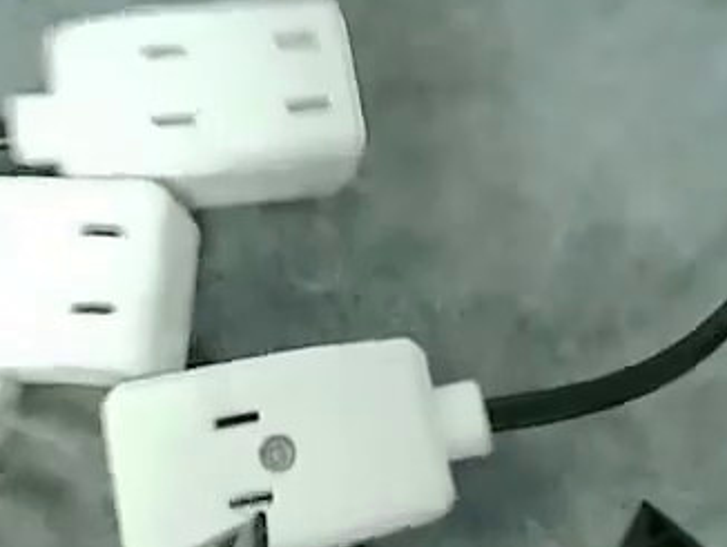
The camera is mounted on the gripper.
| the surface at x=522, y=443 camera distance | 17.2 cm |
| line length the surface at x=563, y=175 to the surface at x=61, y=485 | 10.4 cm |
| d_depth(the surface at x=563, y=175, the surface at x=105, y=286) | 3.4 cm |
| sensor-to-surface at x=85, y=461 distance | 16.6 cm |
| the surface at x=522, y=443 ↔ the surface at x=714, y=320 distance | 4.2 cm |
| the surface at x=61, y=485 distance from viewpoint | 16.4 cm |
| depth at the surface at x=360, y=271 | 17.9 cm |
